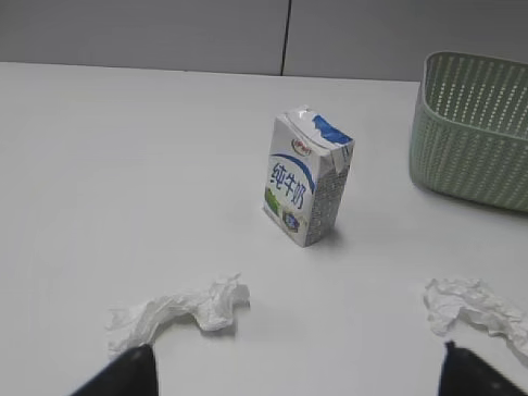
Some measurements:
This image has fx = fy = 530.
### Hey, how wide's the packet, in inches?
2.8 inches

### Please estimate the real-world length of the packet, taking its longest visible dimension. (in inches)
4.5 inches

